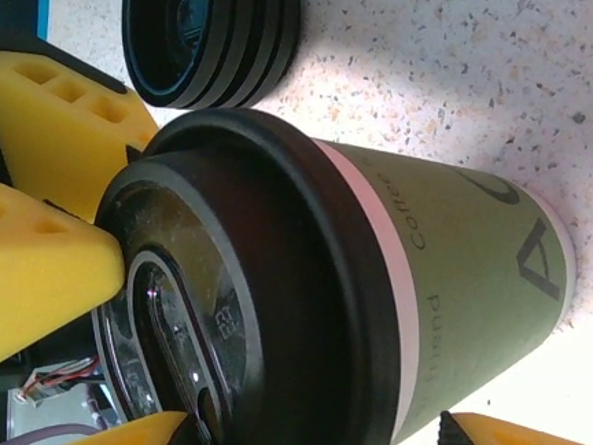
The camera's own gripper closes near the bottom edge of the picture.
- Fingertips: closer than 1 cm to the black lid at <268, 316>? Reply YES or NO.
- NO
